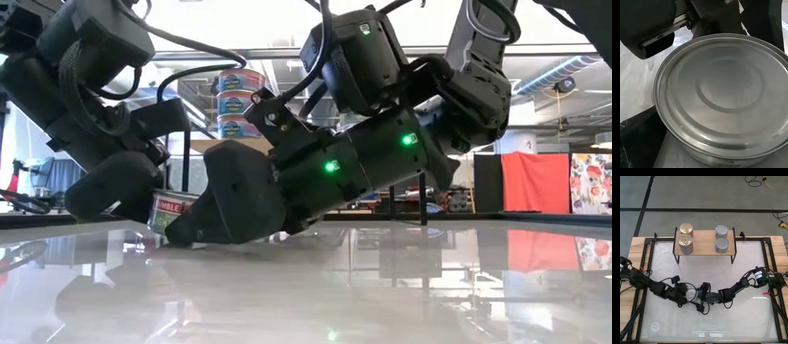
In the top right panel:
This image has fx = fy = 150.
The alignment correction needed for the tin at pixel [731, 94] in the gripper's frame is 0.2 cm to the left and 1.9 cm up.
